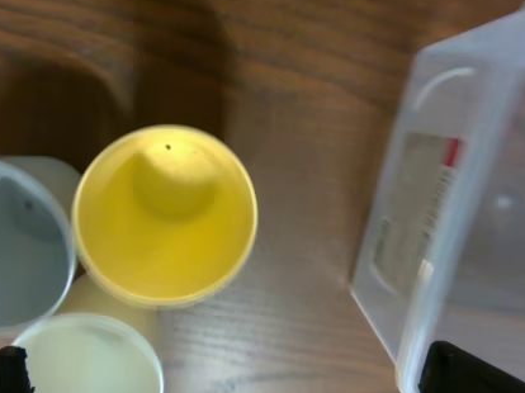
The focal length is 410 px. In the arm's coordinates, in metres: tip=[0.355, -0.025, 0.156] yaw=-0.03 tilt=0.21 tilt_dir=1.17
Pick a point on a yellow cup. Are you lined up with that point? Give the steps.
Yellow cup: pixel (165, 200)
Where the gripper would land: (196, 207)
Gap right in the picture: about -0.018 m
Gap up in the picture: about 0.003 m
Picture right, in the arm's axes = (cos(yaw), sin(yaw)) = (cos(-0.03), sin(-0.03)) = (1.000, -0.030)
Picture up, in the arm's axes = (-sin(yaw), cos(yaw)) = (0.030, 1.000)
Move = gap right * picture right + gap up * picture up = -0.018 * (1.000, -0.030) + 0.003 * (0.030, 1.000) = (-0.018, 0.004) m
Goal = tip + move = (0.355, -0.025) + (-0.018, 0.004) = (0.337, -0.021) m
Length of the move = sqrt((-0.018)^2 + 0.004^2) = 0.018 m
Lined up (within 0.02 m)? 0.018 < 0.02, so yes
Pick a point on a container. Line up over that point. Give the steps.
Container: pixel (486, 275)
Where the gripper would land: (196, 207)
Gap right in the picture: about 0.201 m
Gap up in the picture: about -0.050 m
Picture right, in the arm's axes = (cos(yaw), sin(yaw)) = (cos(-0.03), sin(-0.03)) = (1.000, -0.030)
Picture up, in the arm's axes = (-sin(yaw), cos(yaw)) = (0.030, 1.000)
Move = gap right * picture right + gap up * picture up = 0.201 * (1.000, -0.030) + (-0.050) * (0.030, 1.000) = (0.200, -0.056) m
Goal = tip + move = (0.355, -0.025) + (0.200, -0.056) = (0.555, -0.081) m
Length of the move = sqrt(0.200^2 + (-0.056)^2) = 0.208 m
Lined up before moving (within 0.02 m)? 0.208 >= 0.02, so no
